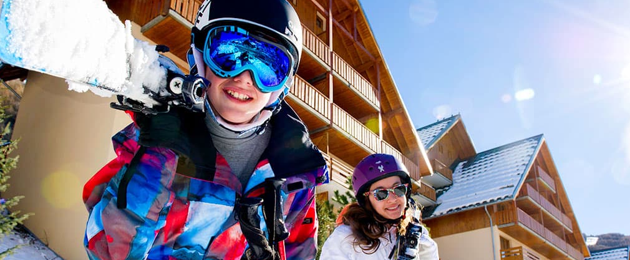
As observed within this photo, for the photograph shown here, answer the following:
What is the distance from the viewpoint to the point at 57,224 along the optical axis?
11.6 m

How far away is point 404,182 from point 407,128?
1916cm

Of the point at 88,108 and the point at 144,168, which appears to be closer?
the point at 144,168

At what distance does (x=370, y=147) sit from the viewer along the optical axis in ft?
64.4

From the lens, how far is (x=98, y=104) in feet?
40.6

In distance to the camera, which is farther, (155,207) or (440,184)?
(440,184)

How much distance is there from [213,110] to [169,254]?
1.79 ft

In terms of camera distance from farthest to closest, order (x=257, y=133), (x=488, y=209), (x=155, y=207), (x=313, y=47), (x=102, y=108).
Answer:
(x=488, y=209) > (x=313, y=47) > (x=102, y=108) > (x=257, y=133) > (x=155, y=207)

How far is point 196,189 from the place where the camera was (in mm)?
2027

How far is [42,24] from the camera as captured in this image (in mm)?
967

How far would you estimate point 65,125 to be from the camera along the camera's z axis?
42.7 ft

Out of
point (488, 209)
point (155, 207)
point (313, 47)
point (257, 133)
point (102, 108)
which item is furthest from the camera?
point (488, 209)

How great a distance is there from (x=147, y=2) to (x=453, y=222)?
58.7ft

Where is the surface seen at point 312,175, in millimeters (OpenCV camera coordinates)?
(-9, 177, 2158)

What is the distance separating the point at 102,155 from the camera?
11.4 m

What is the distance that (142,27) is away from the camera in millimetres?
12699

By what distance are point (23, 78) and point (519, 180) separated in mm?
19994

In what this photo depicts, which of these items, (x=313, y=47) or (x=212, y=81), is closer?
(x=212, y=81)

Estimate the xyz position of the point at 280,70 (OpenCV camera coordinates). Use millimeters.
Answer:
(-128, -222, 2056)

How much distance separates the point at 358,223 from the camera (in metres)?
4.18

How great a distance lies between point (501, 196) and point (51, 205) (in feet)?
59.5

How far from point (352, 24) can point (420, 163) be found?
6579 mm

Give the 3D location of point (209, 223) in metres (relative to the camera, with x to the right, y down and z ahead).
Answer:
(-0.39, 0.35, 2.07)
